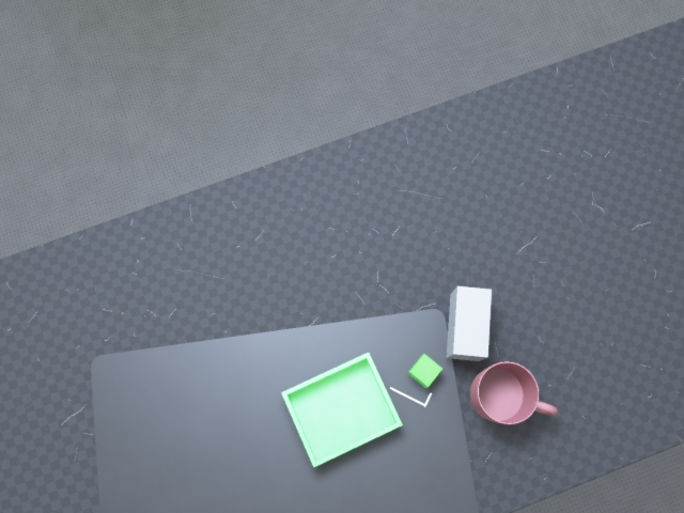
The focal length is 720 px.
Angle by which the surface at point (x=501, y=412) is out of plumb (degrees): 90
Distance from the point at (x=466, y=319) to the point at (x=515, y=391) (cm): 12.9
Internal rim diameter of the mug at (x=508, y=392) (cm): 7.3
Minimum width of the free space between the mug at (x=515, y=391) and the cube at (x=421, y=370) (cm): 4.4
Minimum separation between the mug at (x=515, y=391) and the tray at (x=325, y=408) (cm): 9.7
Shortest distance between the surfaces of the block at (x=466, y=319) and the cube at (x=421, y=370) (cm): 1.8
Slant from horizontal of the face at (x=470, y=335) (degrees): 0
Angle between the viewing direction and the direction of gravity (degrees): 13
